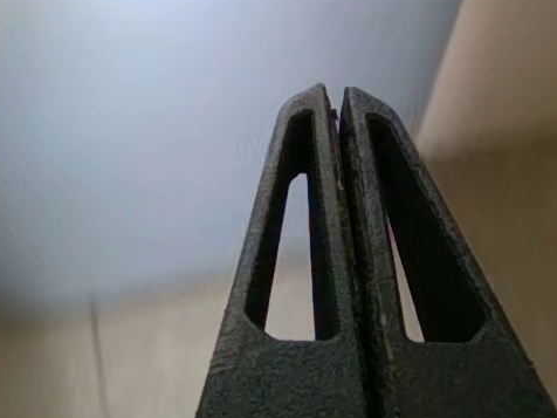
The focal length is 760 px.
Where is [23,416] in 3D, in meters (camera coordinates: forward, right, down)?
(1.082, -0.356, 0.287)

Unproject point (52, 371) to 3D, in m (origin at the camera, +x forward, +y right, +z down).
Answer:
(1.115, -0.328, 0.232)

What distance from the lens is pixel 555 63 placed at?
3.752 feet

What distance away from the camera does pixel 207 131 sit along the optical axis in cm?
87.4

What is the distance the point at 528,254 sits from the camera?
125.7cm

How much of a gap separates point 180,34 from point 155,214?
12.63 inches

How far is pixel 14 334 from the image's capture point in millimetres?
1135

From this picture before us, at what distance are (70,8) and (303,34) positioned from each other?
24.4 centimetres

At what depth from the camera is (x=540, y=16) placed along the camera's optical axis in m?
1.032

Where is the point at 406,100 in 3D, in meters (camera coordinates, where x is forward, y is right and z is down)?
(0.918, 0.157, -0.135)

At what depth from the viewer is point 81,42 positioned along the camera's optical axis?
70.0 centimetres

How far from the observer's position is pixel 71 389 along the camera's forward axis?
1.103m

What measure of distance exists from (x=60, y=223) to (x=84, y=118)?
0.652 ft

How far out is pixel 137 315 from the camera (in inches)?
45.90

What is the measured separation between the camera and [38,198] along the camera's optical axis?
2.906 feet
